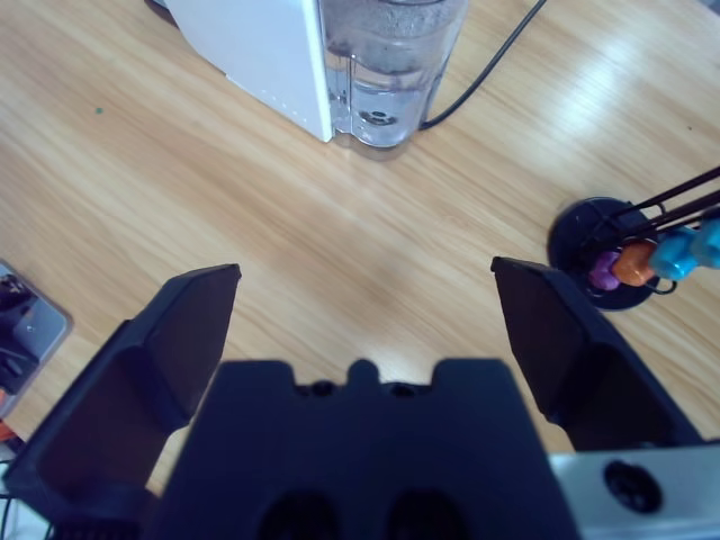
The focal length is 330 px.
For pixel [667, 114] and pixel [422, 48], whose distance to the camera is larger?
Pixel [667, 114]

Tell me which of pixel [384, 125] and pixel [700, 20] sits nearer to the lens.
Pixel [384, 125]

Estimate the camera's range to pixel [446, 239]. Report lengths in cm.
32.0 centimetres

Do you think pixel [7, 294] or pixel [163, 395] is closer to the camera?
Pixel [163, 395]

Pixel [446, 239] is how far from pixel [163, 395] in cm?
27.8 centimetres

I need the actual distance from pixel [422, 48] to pixel [7, 294], not the on-screen one. Report lengths in cm.
37.0 centimetres

Distance of pixel [667, 114] relative to pixel [384, 125] in cm?
31.8 centimetres

